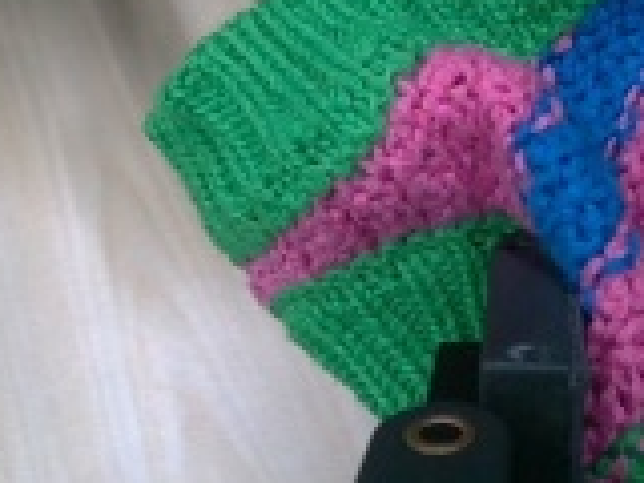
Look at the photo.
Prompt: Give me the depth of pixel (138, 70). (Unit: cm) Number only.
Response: 30

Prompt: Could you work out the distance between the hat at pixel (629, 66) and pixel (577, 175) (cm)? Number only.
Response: 2

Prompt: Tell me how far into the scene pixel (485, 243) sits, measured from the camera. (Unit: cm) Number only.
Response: 10

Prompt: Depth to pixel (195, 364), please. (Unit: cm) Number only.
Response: 26

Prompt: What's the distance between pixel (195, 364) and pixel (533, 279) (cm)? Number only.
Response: 18

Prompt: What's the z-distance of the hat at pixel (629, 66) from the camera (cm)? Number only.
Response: 9

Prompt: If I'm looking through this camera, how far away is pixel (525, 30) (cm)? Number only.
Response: 10

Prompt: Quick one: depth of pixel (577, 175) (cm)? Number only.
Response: 9

